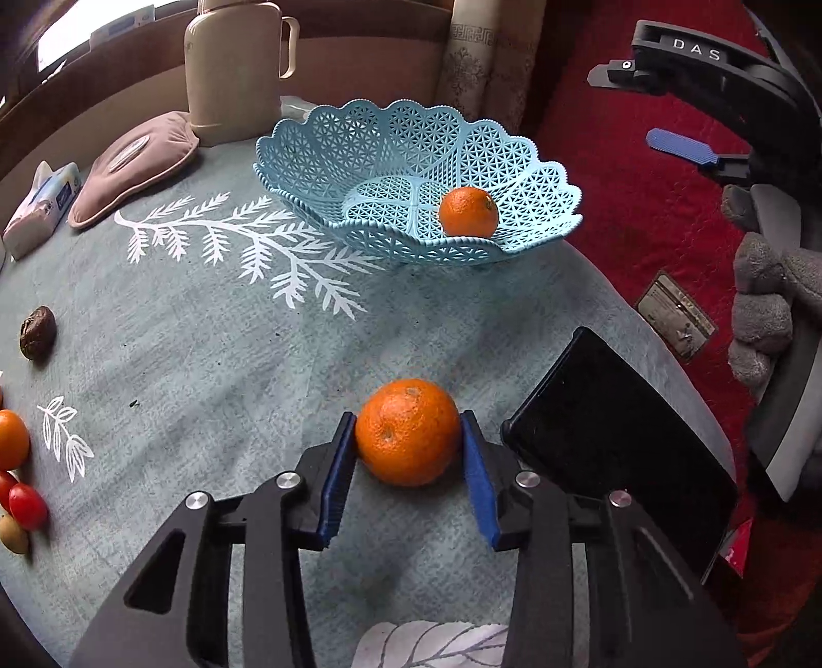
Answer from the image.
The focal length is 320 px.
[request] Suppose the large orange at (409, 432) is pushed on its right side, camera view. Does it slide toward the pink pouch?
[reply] yes
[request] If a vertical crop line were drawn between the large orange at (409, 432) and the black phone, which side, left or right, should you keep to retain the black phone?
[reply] right
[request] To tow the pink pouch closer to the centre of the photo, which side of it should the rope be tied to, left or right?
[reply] right
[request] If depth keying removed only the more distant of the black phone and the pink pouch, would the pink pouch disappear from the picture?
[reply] yes
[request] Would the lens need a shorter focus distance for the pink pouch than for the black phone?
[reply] no
